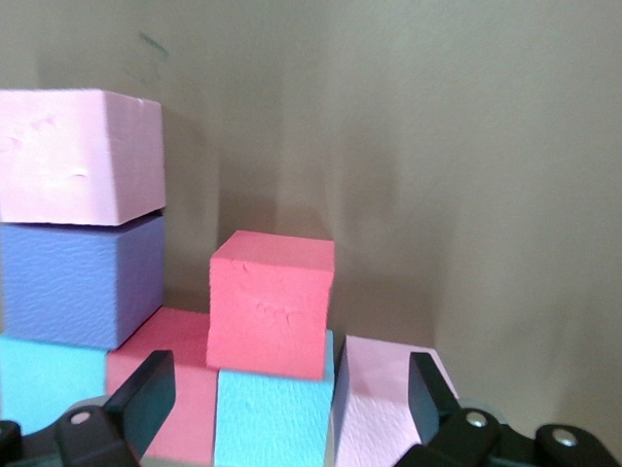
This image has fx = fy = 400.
1. how should u move the fingers to reach the pink cube at x=184, y=440 (side, height, depth)
Options: 60 millimeters to the left; 57 millimeters up; 41 millimeters forward | 60 millimeters to the left; 57 millimeters down; 41 millimeters forward | 60 millimeters to the right; 57 millimeters up; 41 millimeters forward | 60 millimeters to the right; 57 millimeters down; 41 millimeters forward
60 millimeters to the left; 57 millimeters down; 41 millimeters forward
2. Are my fingertips within 80 millimeters of the blue block at x=270, y=423?
Options: No | Yes
Yes
